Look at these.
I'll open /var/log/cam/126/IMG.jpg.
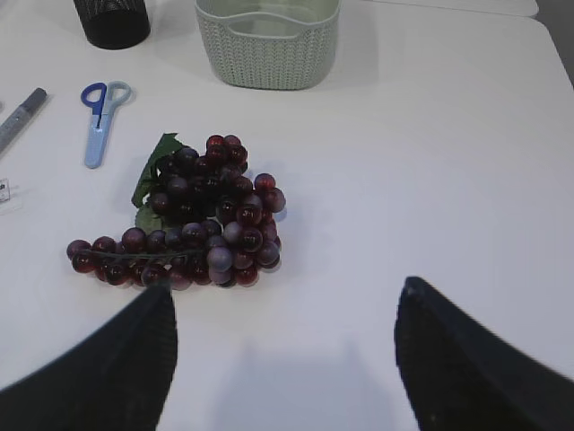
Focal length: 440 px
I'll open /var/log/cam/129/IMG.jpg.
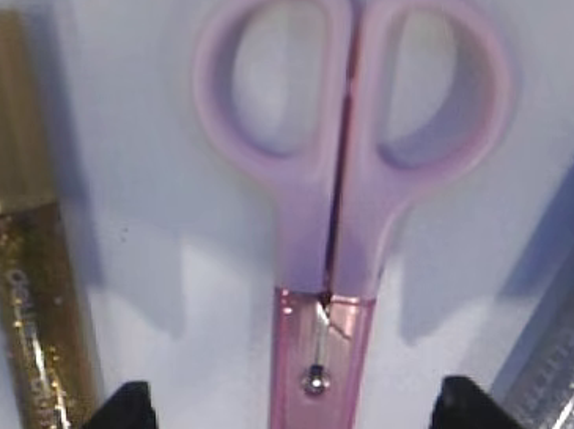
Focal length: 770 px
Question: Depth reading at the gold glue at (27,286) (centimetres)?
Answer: 14

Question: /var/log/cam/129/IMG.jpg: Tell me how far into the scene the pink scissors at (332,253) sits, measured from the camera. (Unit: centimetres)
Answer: 14

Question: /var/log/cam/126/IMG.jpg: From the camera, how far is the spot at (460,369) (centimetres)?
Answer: 8

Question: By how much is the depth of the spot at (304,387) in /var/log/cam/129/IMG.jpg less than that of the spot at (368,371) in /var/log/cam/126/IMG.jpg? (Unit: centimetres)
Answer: 18

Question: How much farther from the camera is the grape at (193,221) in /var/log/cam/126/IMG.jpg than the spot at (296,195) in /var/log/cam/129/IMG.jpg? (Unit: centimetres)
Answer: 23

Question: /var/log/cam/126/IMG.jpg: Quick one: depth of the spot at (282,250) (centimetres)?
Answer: 38

